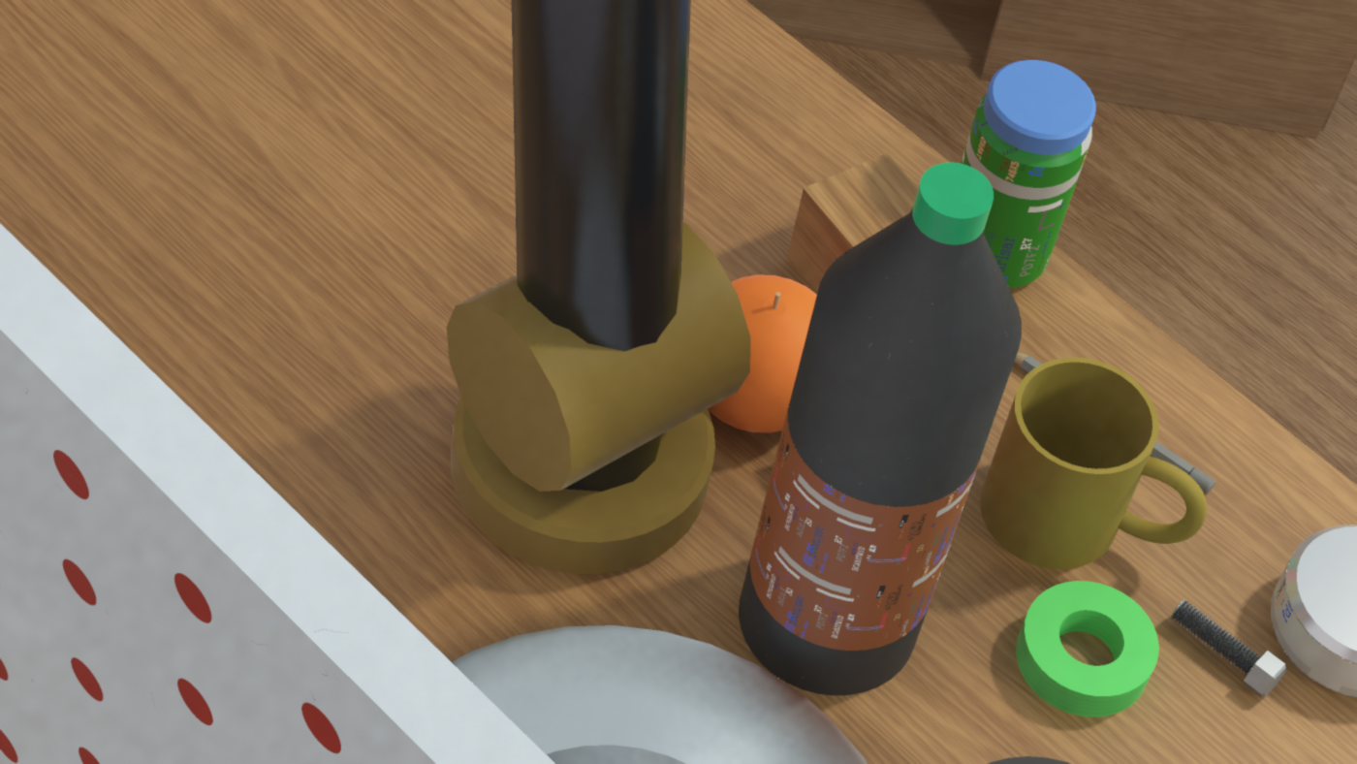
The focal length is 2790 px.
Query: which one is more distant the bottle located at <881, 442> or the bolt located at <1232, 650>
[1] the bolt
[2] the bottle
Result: 1
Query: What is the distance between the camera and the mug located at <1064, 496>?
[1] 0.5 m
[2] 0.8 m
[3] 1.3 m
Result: 3
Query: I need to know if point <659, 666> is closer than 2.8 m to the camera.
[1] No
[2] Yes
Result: 2
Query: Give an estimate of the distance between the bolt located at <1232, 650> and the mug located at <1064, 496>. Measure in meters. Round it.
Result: 0.1 m
